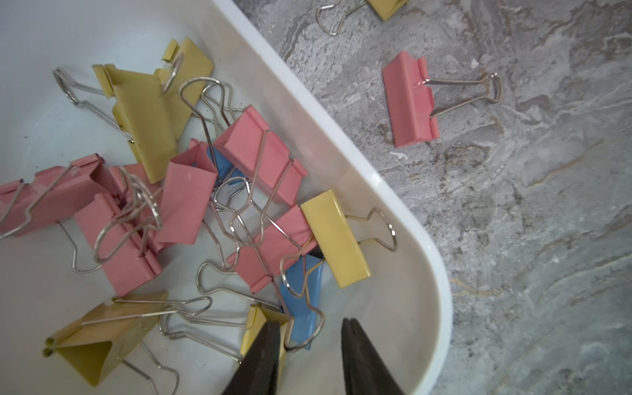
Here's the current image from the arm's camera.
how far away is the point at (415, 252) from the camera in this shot 3.5 inches
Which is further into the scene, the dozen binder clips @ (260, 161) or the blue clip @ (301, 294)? the blue clip
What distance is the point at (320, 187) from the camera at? 5.4 inches
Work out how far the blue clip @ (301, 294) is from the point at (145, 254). 3.5 inches
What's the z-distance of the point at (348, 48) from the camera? 5.7 inches
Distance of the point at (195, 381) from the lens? 5.6 inches
